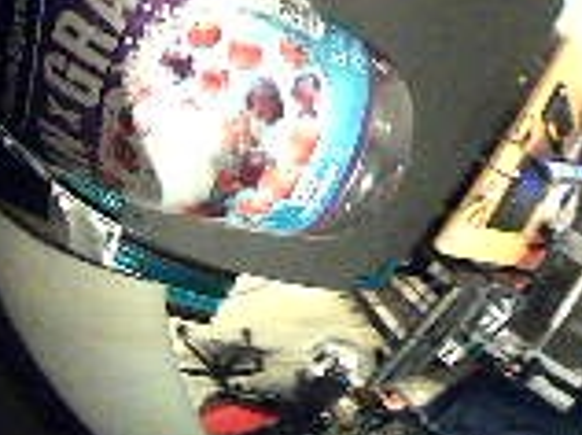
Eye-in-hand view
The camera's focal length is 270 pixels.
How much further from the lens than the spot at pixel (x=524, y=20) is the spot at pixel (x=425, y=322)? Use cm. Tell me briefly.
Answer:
41.6 cm farther.
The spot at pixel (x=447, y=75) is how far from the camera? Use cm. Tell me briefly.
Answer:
Looks like 36.5 cm.
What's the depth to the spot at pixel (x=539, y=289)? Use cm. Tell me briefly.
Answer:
I'd say 184.2 cm.
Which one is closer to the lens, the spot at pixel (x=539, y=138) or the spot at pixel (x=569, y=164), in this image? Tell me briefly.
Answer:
The spot at pixel (x=569, y=164) is in front.
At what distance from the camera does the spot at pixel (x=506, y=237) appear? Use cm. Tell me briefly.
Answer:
I'd say 78.6 cm.
